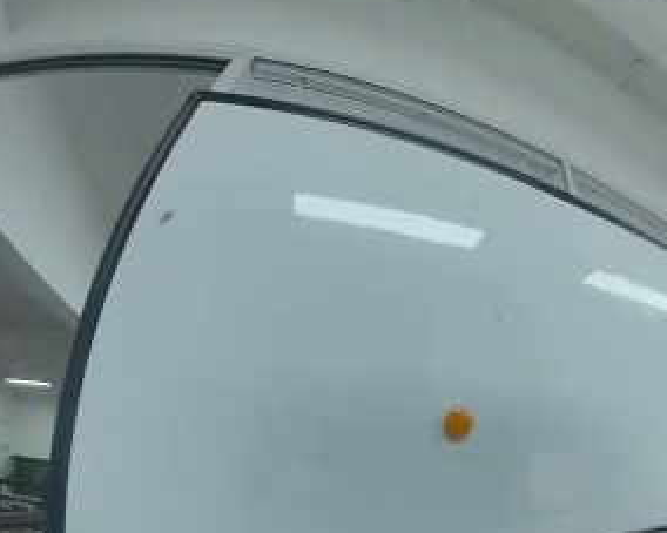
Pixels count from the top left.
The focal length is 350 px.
The estimated depth of the spot at pixel (191, 374) from the camera is 12.6 inches.
The straight-line distance between the magnet at pixel (461, 423) and the spot at pixel (412, 454) is 2.4 inches.
In this image, the depth of the magnet at pixel (461, 423) is roughly 12.2 inches.
Looking through the camera, the spot at pixel (273, 369) is about 12.9 inches away.
Between the spot at pixel (299, 510) and the spot at pixel (409, 243), the one closer to the camera is the spot at pixel (299, 510).
From where the picture was taken, the spot at pixel (412, 454) is about 11.6 inches away.
The distance between the lens and the spot at pixel (496, 304) is 15.4 inches.
The scene depth at the spot at pixel (327, 484) is 10.9 inches.
